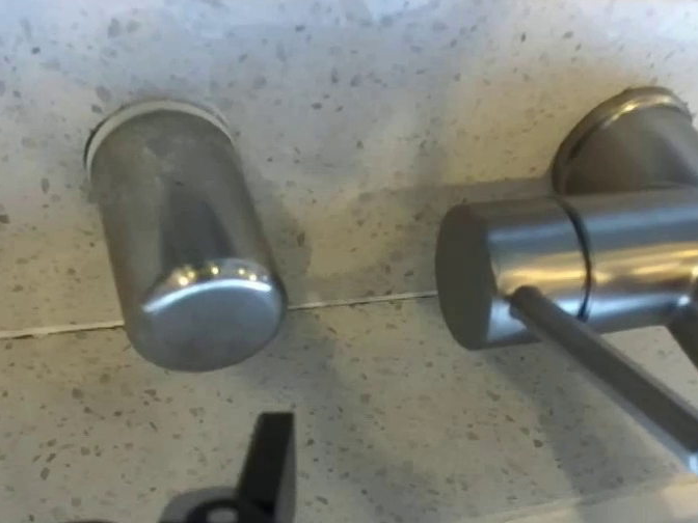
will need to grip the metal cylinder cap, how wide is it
Roughly 4.0 centimetres.
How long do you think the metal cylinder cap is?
Best guess, 7.9 centimetres.
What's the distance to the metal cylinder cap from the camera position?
Depth: 19.0 centimetres.
